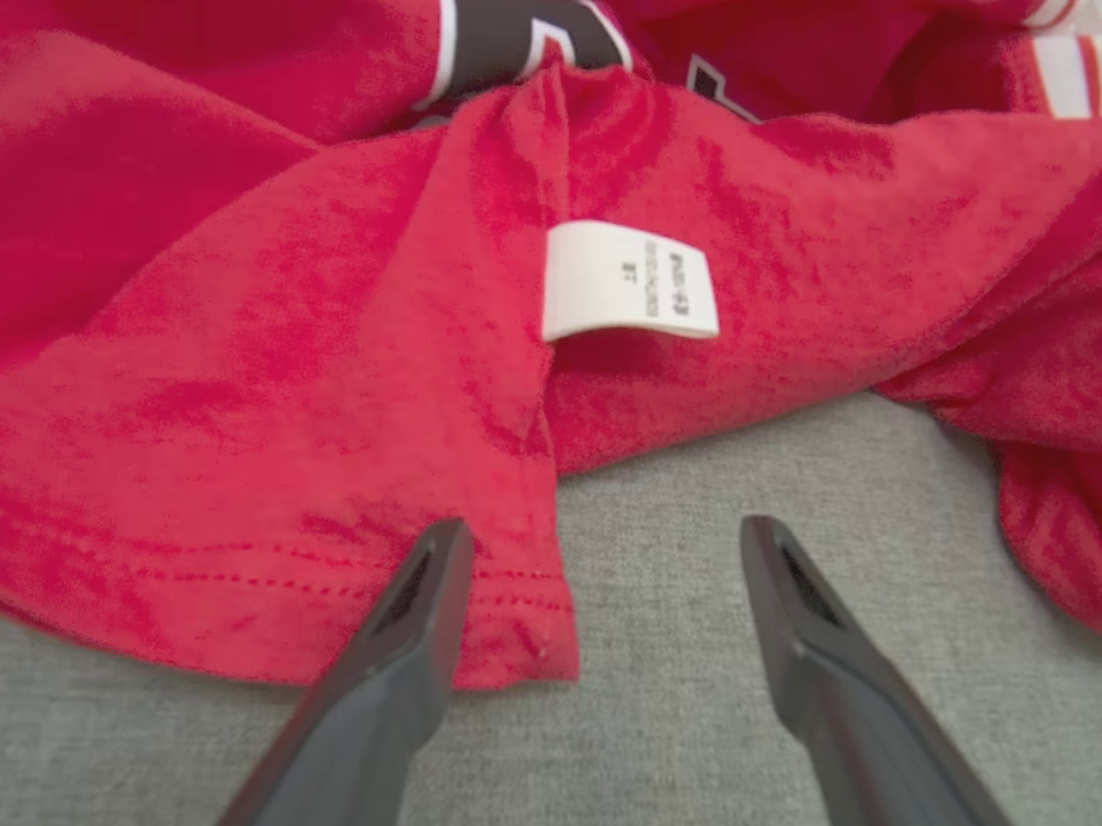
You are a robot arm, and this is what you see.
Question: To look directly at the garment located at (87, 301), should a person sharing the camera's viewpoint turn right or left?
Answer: left

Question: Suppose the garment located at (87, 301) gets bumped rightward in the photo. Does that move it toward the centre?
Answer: yes

